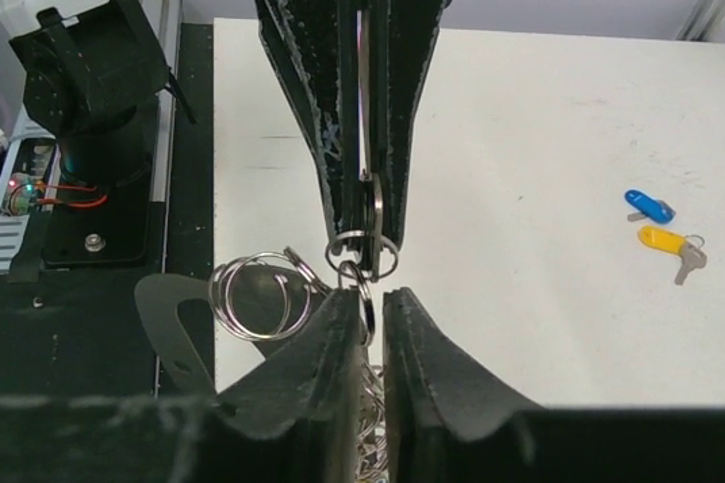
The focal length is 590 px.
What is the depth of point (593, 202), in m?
0.550
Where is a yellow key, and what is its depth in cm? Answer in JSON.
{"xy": [664, 240], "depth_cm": 52.8}
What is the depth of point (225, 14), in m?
0.721
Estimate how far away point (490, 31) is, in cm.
73.7
